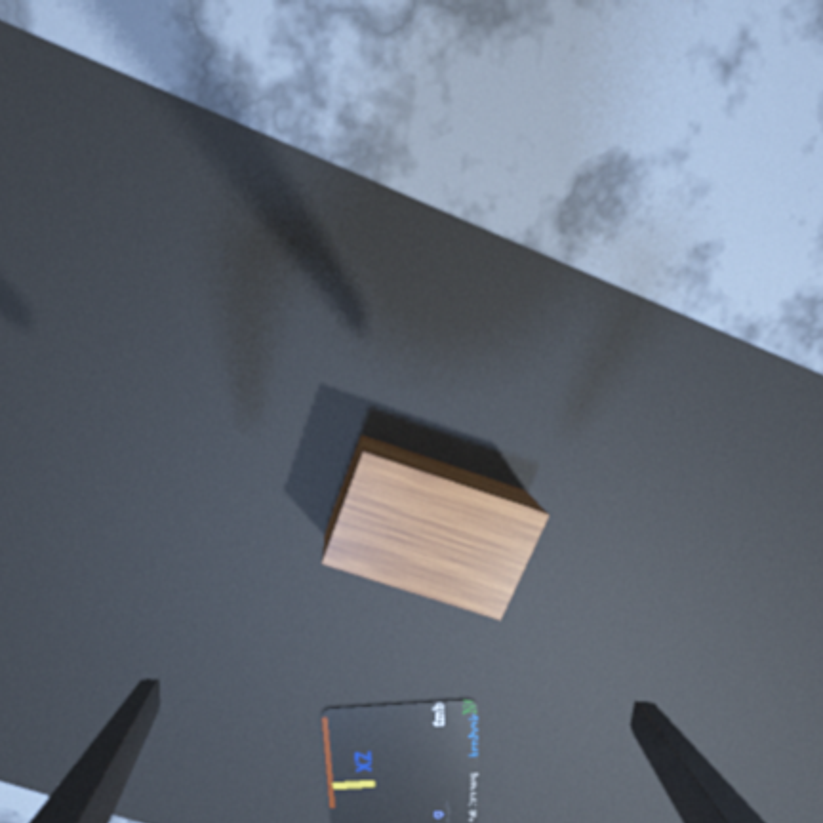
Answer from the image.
**Quick check: fingertips to the block near <431, 528>, along the approach axis, how far? [cm] Round it.**
6

**what's the in-plane offset to the card near <404, 797> from the tool tip's line
[cm] Round it. Positive means right and up.**
(1, -10)

**Is the block near <431, 528> located at the right of the gripper, in this picture? Write 1 for yes and 0 for no.**
1

**The spot at pixel <557, 528>: left or right of the hand?**
right

**How far are the gripper fingertips from the spot at pixel <589, 164>? [cm] Round it.**
15

**How much does the wrist need to advance for the fingertips to be even with the card near <404, 797>? [cm] Round it.**
8

**Give me the depth of the spot at pixel <557, 528>. [cm] Round it.**
19

**Give the depth of the spot at pixel <193, 616> relative to the camera. [cm] Round it.**
20

